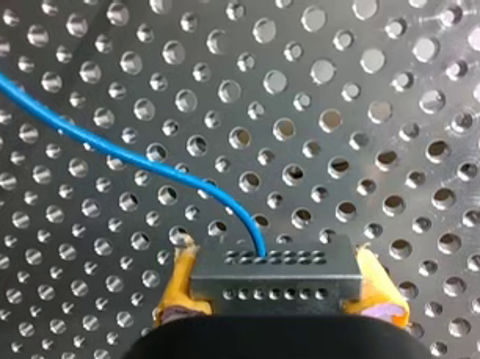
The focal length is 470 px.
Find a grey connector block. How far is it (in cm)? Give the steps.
Pixel: (275, 284)
Edge pixels: (192, 286), (359, 272)
Size in the image = √((359 − 192)² + (286 − 272)²) = 168 px
True size ≈ 3.9 cm
Depth = focal length × true size ÷ size in the image = 470 × 3.9 ÷ 168 = 10.9 cm
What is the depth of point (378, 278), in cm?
12.0
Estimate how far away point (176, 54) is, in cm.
20.2
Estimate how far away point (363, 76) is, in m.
0.19
